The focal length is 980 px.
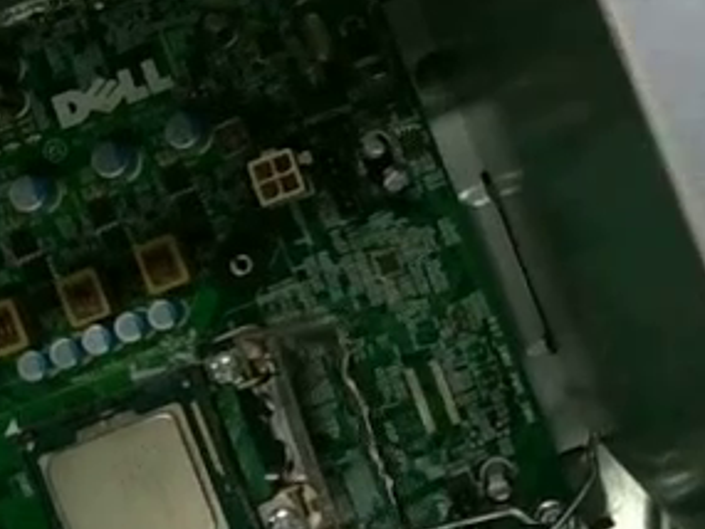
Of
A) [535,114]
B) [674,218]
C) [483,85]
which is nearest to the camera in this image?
[674,218]

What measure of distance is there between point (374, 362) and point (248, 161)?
52 mm

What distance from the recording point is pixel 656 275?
3.69 inches

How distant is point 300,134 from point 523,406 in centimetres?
7.8

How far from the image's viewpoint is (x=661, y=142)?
7.5cm

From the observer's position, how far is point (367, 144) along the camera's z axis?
20.6 cm

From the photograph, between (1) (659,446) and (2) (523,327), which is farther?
(2) (523,327)

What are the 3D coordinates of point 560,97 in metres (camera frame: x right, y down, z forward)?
(0.023, -0.019, 0.107)

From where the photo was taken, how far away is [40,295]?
0.728 feet

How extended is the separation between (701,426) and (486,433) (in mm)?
119

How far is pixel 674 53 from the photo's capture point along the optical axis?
2.95 inches

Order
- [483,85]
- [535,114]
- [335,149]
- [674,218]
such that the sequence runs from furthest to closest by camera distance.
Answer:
[335,149], [483,85], [535,114], [674,218]

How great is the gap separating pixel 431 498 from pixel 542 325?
0.045m

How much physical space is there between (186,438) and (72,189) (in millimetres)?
60

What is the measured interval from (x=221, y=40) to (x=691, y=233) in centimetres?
16.1

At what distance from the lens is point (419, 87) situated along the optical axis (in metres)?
0.222

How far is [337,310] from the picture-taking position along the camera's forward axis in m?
0.219

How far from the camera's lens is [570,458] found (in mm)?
224

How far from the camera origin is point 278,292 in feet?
0.721

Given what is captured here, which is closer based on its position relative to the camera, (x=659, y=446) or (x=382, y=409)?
(x=659, y=446)

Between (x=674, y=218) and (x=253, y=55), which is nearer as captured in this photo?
(x=674, y=218)

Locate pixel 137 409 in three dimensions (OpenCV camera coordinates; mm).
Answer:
(-46, 31, 219)

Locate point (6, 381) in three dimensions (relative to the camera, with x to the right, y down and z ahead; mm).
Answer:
(-75, 25, 224)
